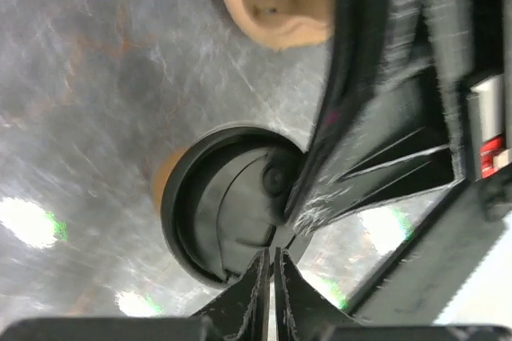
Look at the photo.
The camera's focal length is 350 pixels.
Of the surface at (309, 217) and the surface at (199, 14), the surface at (199, 14) is lower.
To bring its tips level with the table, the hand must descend 13.6 cm.
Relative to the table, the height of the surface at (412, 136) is 15.5 cm.
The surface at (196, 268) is 10.3 cm above the table.
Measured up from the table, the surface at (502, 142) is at 18.2 cm.
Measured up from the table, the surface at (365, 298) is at 0.0 cm.
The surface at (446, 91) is 17.8 cm above the table.
